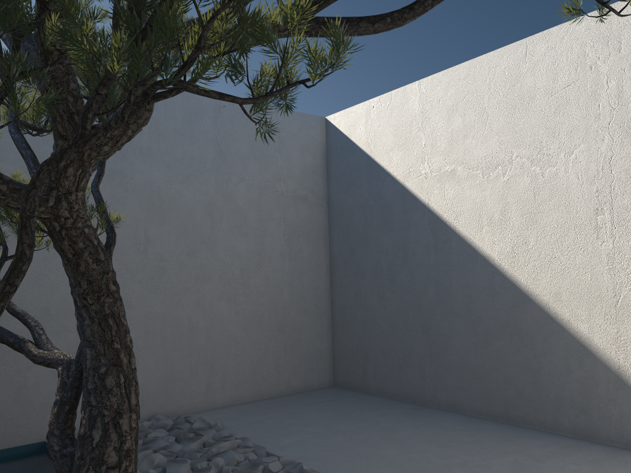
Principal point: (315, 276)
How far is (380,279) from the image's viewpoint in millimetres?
5015

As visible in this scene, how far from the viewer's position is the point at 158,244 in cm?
447

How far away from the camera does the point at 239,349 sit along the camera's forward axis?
492 centimetres

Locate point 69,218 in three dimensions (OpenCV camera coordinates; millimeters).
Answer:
(-595, -138, 1321)

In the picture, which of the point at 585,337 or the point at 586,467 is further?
the point at 585,337

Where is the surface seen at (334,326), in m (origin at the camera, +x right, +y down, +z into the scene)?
(0.20, 0.51, 5.54)

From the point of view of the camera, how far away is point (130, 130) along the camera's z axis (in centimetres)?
123

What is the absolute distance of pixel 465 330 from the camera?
4289mm

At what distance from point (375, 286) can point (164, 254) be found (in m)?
1.91

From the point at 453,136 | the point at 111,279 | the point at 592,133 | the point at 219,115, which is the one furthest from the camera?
the point at 219,115

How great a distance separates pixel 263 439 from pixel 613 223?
2691 millimetres

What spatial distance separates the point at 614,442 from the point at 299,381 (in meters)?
2.78

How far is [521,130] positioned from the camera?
3877 mm

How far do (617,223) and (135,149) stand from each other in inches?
139

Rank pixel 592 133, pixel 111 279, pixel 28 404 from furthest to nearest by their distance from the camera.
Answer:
pixel 28 404, pixel 592 133, pixel 111 279

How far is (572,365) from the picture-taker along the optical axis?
3625 mm

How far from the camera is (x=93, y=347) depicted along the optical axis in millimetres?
1363

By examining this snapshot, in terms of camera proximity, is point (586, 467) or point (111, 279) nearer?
point (111, 279)

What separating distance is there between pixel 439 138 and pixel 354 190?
1.08 m

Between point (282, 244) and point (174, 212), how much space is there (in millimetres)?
1115

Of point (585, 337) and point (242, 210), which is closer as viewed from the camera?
point (585, 337)

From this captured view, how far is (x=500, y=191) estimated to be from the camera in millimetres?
4014

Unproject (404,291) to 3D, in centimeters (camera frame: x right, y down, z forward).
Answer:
(78, 13, 478)
